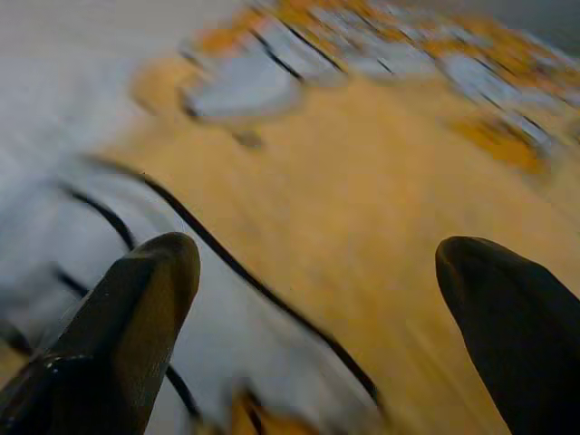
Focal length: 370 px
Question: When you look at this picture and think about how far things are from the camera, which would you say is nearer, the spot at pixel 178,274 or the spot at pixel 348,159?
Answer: The spot at pixel 178,274 sits closer.

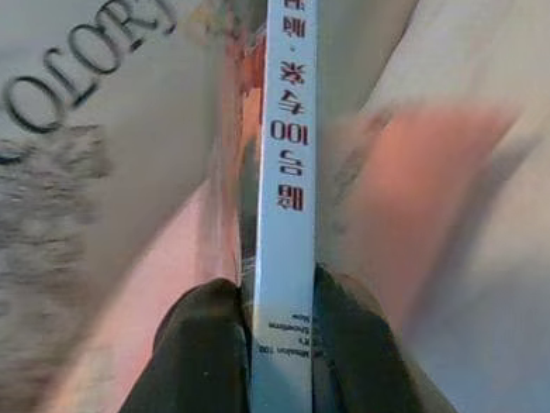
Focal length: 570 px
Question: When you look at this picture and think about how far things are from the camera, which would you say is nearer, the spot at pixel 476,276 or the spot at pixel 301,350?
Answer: The spot at pixel 301,350 sits closer.

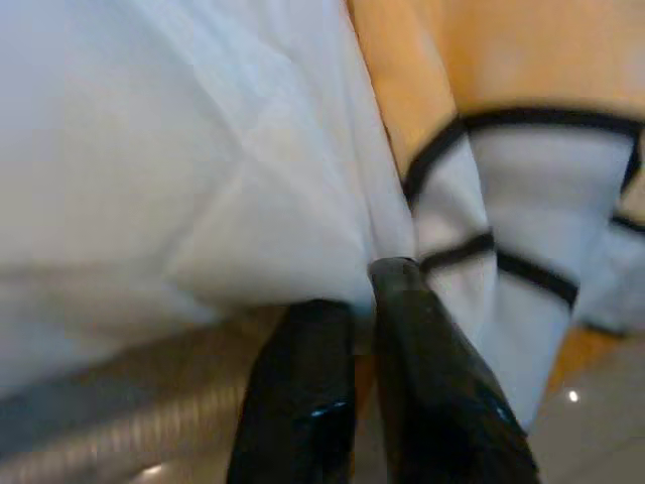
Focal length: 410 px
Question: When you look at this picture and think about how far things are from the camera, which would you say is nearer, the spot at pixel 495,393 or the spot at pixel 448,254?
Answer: The spot at pixel 495,393 sits closer.

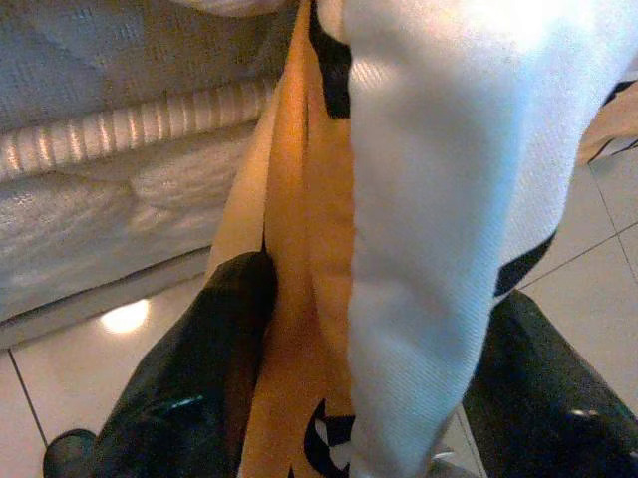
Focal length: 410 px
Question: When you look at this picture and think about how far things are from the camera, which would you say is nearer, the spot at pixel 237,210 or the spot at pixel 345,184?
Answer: The spot at pixel 345,184 sits closer.

